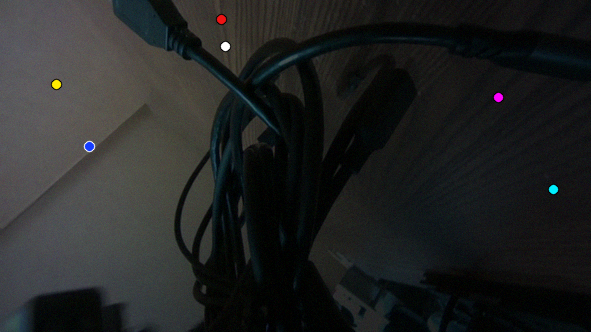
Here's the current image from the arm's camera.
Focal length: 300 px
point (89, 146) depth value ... 81 cm
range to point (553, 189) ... 17 cm
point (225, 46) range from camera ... 28 cm
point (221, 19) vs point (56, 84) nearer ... point (221, 19)
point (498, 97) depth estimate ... 15 cm
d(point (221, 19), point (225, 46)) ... 4 cm
